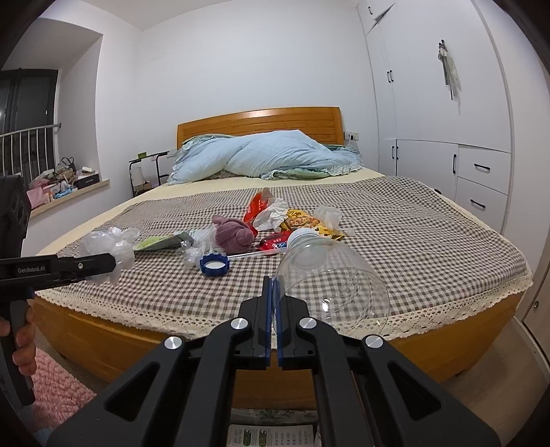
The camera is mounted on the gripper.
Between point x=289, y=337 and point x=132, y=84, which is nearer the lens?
Point x=289, y=337
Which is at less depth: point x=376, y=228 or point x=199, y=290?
Point x=199, y=290
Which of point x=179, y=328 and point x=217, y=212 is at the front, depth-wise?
Point x=179, y=328
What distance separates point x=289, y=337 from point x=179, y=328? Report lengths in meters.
Approximately 0.240 m
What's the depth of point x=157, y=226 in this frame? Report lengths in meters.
Approximately 0.627 m
